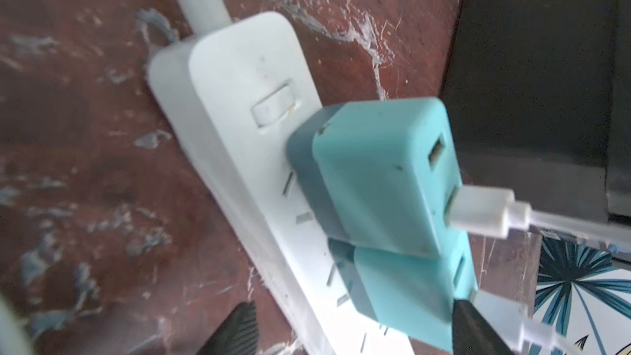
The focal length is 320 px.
Question: Toward which side of the picture must the white power strip be pushed to come into line with the gripper?
Answer: right

Question: In the photo, is the white power strip further right or further left than the teal adapter?
Answer: left

Question: To reach the teal adapter, which vertical direction in the picture must the white power strip travel?
Answer: down

